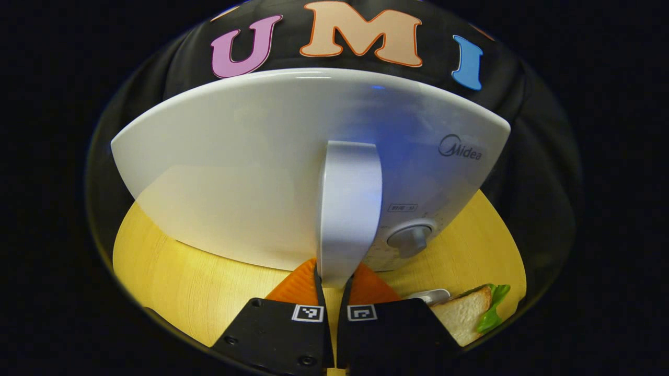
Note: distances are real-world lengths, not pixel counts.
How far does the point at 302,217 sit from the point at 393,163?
6.5 centimetres

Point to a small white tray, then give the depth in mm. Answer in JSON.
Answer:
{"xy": [430, 295], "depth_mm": 153}

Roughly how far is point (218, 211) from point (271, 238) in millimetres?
50

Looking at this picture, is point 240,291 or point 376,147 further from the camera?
point 240,291

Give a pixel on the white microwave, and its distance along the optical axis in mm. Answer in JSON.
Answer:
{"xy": [235, 172], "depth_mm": 76}

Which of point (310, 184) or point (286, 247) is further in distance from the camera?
point (286, 247)

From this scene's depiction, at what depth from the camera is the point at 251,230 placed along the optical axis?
0.387 ft

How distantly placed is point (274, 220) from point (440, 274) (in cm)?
25.8

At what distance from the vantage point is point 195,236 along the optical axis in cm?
15.0

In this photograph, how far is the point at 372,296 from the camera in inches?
3.06

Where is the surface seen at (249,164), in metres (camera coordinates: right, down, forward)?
(-0.042, -0.015, 0.073)

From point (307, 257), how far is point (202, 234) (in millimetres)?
125

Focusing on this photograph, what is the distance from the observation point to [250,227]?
0.378 ft

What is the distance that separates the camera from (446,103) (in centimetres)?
4.7

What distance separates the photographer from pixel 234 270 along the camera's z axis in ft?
0.598

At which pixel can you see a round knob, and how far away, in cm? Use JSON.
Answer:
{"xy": [412, 240], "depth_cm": 10.6}

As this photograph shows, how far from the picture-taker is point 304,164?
7.3 centimetres

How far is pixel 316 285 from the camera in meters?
0.091

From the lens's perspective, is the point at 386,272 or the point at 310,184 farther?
the point at 386,272

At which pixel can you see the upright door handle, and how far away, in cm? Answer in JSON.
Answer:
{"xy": [349, 198], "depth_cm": 5.4}

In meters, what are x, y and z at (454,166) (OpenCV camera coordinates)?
(0.062, -0.015, 0.069)
